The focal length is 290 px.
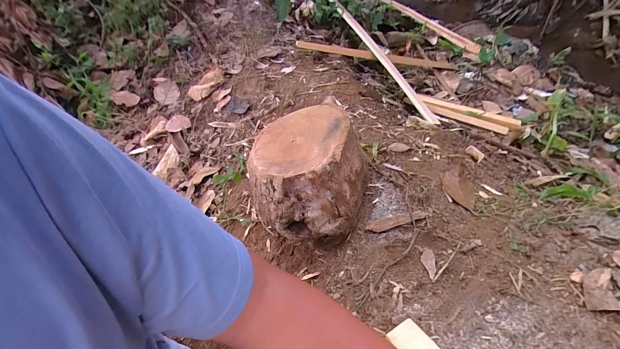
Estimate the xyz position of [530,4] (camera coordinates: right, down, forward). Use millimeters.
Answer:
(1423, -1097, 1858)

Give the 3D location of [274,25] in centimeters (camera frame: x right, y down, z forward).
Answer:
(-16.3, -68.3, 132.5)

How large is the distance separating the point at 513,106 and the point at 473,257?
83.6 cm

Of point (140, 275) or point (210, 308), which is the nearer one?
point (140, 275)

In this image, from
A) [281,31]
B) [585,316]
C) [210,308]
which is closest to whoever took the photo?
[210,308]

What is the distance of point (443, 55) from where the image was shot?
4.085 feet

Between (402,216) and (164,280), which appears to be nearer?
(164,280)

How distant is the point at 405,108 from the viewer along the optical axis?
0.99 meters

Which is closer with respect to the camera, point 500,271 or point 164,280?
point 164,280

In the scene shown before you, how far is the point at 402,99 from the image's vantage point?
1022mm

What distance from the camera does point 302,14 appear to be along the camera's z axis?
4.624ft

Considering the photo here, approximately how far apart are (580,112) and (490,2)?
1342 mm

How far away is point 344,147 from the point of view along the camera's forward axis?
1.488 feet

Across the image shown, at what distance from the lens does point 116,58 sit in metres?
1.27

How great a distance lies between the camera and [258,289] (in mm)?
311

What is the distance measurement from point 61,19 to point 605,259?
2118mm

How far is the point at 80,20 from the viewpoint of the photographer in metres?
1.47

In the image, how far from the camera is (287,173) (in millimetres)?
434

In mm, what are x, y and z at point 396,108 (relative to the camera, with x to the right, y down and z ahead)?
(291, -223, 976)

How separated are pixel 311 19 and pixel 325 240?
1.27m

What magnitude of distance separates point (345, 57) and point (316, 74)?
19.1 cm

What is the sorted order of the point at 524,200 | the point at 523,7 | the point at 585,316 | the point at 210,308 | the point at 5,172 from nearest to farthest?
the point at 5,172 < the point at 210,308 < the point at 585,316 < the point at 524,200 < the point at 523,7

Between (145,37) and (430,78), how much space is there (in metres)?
1.31
